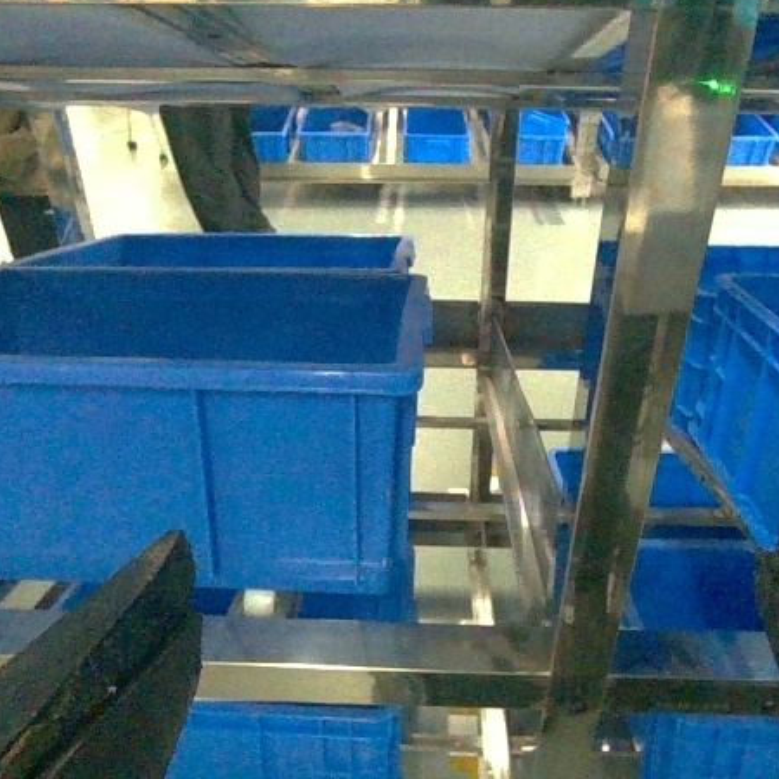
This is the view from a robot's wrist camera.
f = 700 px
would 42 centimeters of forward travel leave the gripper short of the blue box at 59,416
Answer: nope
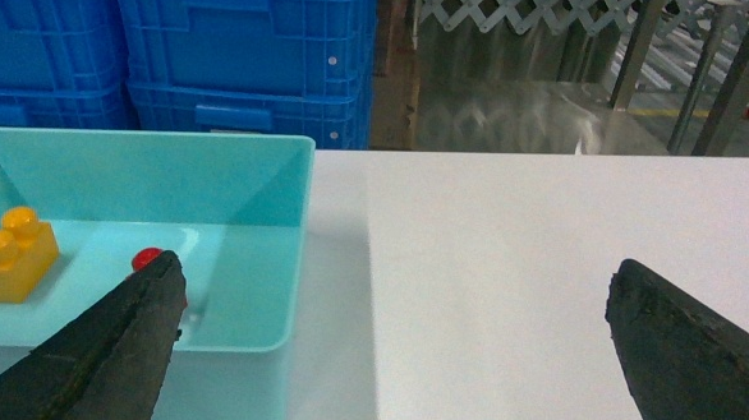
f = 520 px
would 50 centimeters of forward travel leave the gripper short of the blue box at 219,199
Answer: nope
